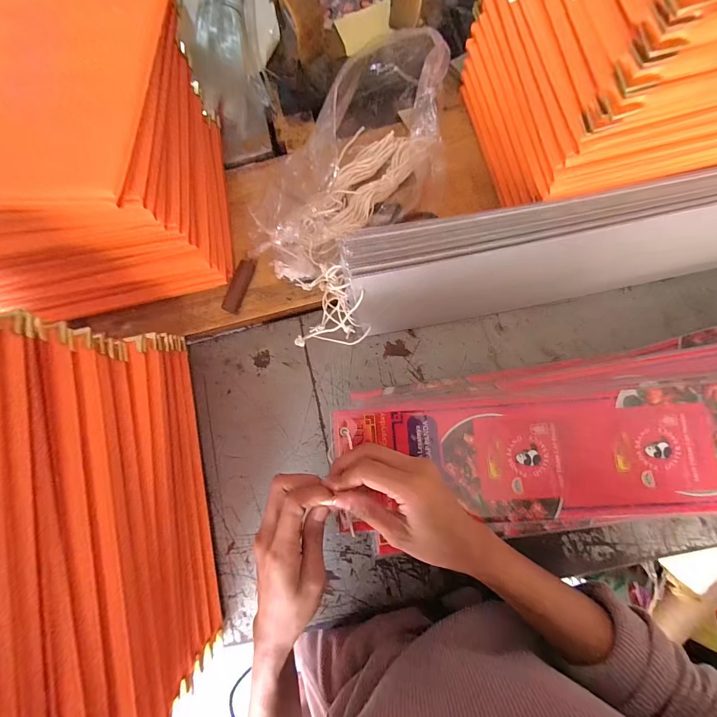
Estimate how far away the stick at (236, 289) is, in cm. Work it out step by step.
Endpoints: (250, 257), (227, 312)
Actual size ≈ 7.4 cm
Size in pixels = sqrt((250 - 227)^2 + (312 - 257)^2) = 60 px
Focal length ≈ 330 px
Distance = focal length * actual size / size in pixels = 330 * 7.4 / 60 = 40.7 cm
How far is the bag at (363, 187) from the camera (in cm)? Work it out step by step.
Endpoints: (431, 27), (295, 344)
Actual size ≈ 38.9 cm
Size in pixels = sqrt((431 - 295)^2 + (344 - 27)^2) = 345 px
Distance = focal length * actual size / size in pixels = 330 * 38.9 / 345 = 37.2 cm
